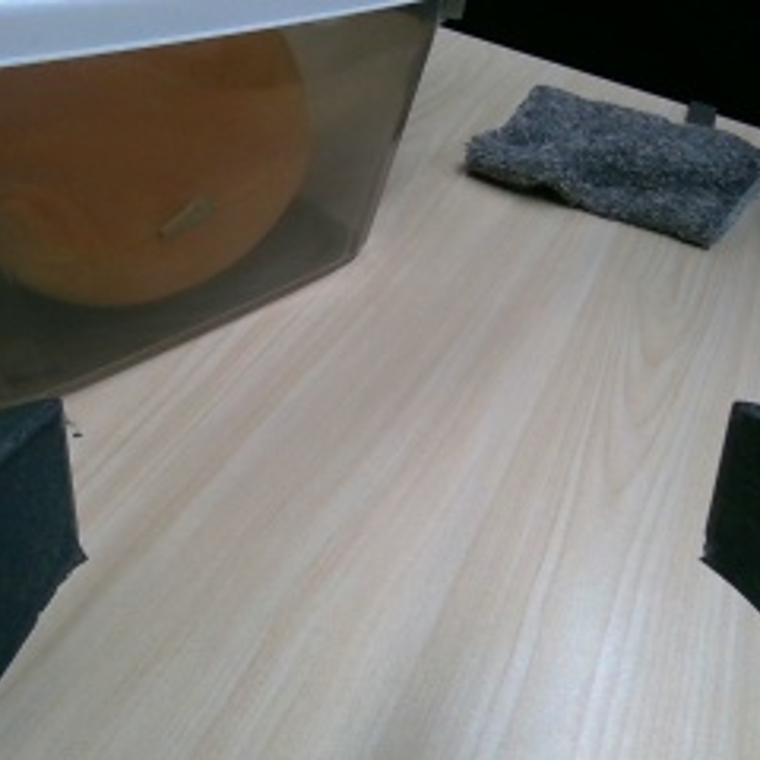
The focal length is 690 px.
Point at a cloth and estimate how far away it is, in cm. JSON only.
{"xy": [625, 156], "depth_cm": 38.7}
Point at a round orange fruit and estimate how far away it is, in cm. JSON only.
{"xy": [118, 156], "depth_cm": 19.3}
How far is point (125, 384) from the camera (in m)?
0.249
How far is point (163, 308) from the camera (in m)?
0.248
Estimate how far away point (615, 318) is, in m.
0.319
